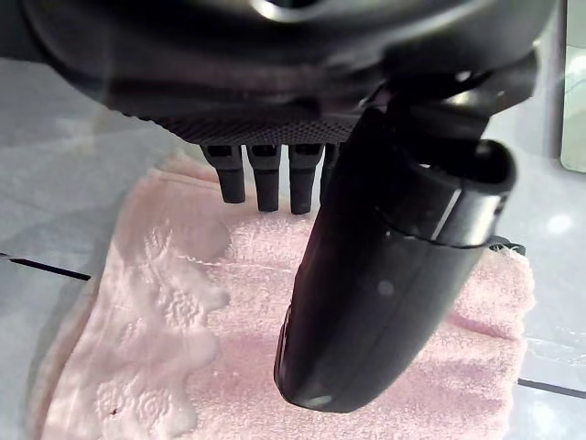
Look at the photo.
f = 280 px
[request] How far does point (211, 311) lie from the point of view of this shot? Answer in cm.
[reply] around 20.9 centimetres
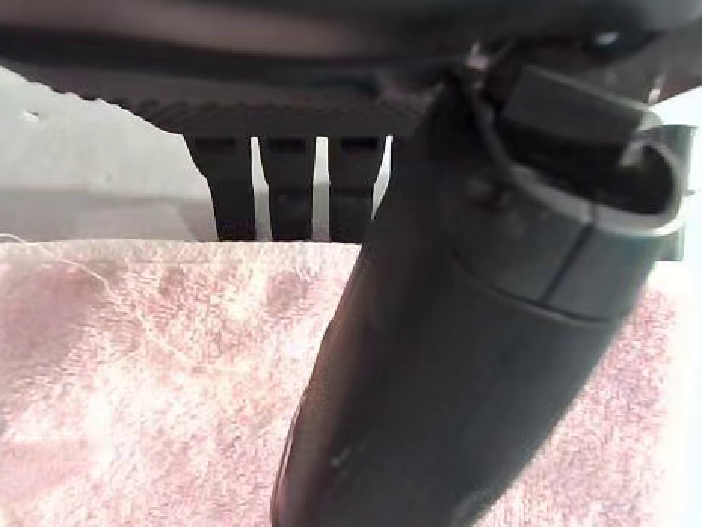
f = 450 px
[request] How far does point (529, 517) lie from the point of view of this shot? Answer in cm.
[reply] around 14.0 centimetres
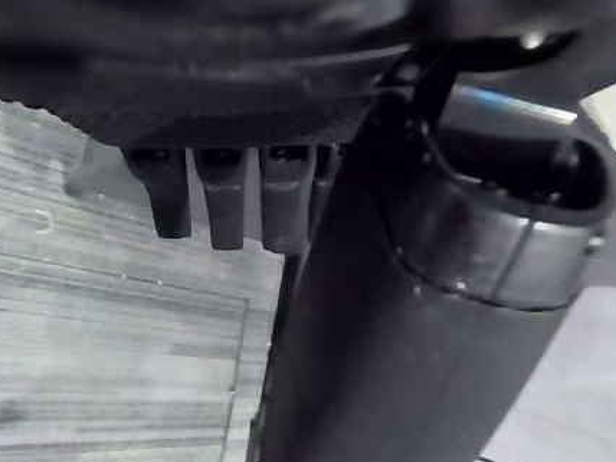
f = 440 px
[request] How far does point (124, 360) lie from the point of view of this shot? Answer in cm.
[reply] around 66.5 centimetres
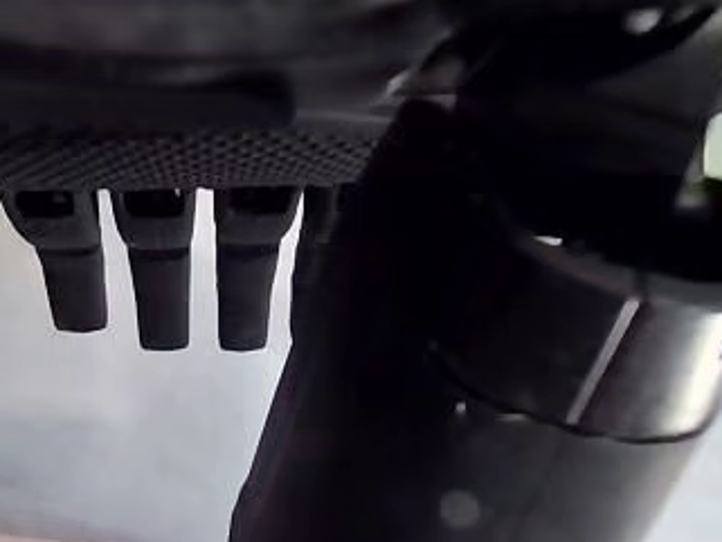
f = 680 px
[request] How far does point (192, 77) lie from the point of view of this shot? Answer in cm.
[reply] around 5.5 centimetres
